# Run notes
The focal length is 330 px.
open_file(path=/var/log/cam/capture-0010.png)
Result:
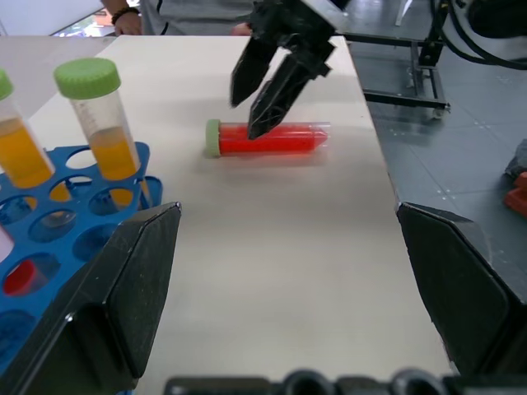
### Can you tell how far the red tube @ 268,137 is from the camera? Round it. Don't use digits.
Thirty centimetres

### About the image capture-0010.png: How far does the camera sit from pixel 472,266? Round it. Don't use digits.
Seven centimetres

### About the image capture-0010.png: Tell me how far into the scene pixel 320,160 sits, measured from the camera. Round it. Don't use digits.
Thirty-one centimetres

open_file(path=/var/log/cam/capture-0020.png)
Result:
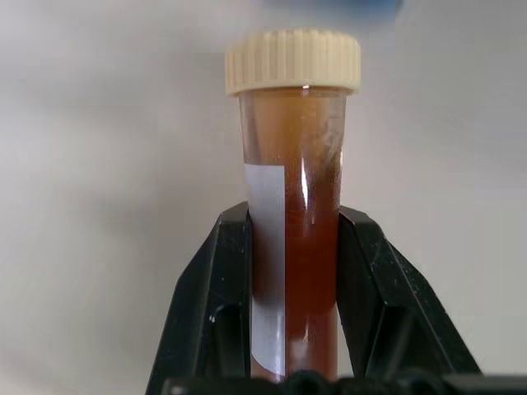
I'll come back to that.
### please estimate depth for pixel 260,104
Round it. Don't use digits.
Seven centimetres

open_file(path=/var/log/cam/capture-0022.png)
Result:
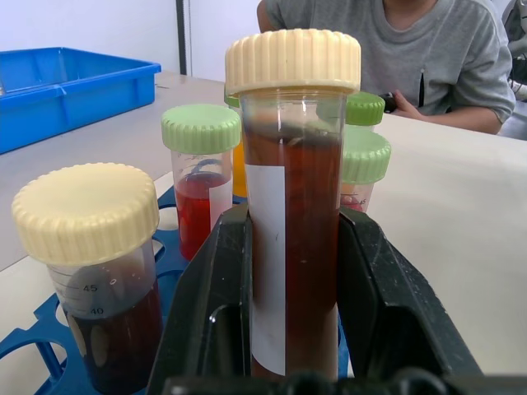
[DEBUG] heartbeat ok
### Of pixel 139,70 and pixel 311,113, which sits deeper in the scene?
Pixel 139,70

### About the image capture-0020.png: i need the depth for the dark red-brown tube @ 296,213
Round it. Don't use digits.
Seven centimetres

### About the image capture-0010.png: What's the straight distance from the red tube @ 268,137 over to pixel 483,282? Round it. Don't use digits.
Twenty-five centimetres

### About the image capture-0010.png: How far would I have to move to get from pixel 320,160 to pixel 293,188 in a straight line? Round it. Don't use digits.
Five centimetres

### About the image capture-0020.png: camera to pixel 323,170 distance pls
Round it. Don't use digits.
Seven centimetres

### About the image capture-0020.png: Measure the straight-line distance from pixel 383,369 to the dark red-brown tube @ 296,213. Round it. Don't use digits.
Four centimetres

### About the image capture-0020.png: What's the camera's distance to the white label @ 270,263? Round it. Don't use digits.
Eight centimetres

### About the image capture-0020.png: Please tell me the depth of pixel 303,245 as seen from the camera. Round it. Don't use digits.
Eight centimetres

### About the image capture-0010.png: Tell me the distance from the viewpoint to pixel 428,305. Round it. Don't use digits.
Eight centimetres

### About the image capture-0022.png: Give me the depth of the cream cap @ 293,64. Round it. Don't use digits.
Seven centimetres

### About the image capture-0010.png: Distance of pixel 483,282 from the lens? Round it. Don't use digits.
Six centimetres

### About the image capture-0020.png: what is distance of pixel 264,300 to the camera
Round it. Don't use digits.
Eight centimetres

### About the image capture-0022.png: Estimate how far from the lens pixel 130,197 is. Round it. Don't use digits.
Eight centimetres

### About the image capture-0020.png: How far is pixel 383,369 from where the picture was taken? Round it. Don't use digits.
Six centimetres

